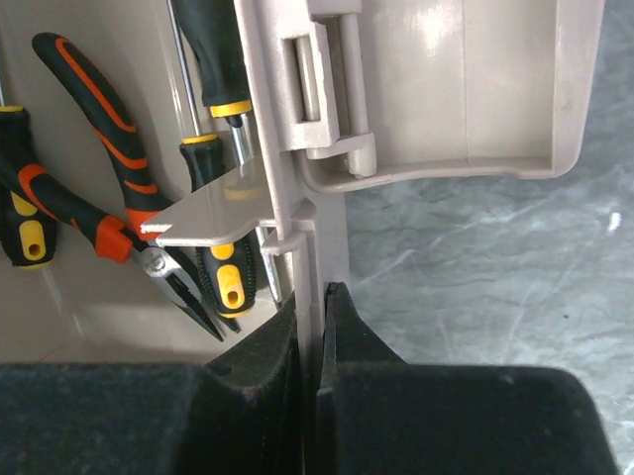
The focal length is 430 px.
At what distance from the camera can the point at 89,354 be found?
261mm

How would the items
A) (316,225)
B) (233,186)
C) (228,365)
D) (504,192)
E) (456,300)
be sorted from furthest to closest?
(456,300)
(504,192)
(233,186)
(316,225)
(228,365)

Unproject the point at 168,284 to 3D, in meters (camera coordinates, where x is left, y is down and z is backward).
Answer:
(0.072, 0.023, -0.214)

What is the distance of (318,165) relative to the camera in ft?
0.361

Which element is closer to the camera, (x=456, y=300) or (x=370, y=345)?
(x=370, y=345)

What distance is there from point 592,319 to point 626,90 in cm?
9.8

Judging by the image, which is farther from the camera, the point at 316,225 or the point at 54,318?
the point at 54,318

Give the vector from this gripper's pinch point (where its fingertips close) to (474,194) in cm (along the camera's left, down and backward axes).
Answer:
(-6.5, -3.6, -3.0)

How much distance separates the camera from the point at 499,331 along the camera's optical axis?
0.200 meters

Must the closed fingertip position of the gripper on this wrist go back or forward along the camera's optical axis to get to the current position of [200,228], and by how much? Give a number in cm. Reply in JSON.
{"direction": "back", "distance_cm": 3.2}

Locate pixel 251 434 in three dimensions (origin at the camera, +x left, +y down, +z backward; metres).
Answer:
(0.008, 0.024, -0.052)

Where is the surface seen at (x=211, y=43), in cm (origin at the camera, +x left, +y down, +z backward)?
(3.9, -7.2, -15.9)

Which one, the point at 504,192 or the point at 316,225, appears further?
the point at 504,192

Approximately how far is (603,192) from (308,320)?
0.136 meters

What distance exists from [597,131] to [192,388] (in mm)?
177

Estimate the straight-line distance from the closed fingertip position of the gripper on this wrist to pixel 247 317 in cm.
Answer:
9.0

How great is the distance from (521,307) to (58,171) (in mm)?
233

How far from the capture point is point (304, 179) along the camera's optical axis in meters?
0.107

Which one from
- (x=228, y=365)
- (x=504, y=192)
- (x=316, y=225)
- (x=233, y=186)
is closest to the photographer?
(x=228, y=365)

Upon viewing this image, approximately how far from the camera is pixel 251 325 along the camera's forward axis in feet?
0.755

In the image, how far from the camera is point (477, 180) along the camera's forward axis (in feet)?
0.580

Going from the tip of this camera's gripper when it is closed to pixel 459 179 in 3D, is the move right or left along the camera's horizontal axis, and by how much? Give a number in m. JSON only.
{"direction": "right", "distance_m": 0.058}

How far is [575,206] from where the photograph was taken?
169mm

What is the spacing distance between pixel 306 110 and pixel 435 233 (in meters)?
0.115

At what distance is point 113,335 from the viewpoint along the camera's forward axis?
26.2 cm

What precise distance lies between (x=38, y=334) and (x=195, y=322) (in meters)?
0.080

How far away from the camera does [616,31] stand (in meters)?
0.143
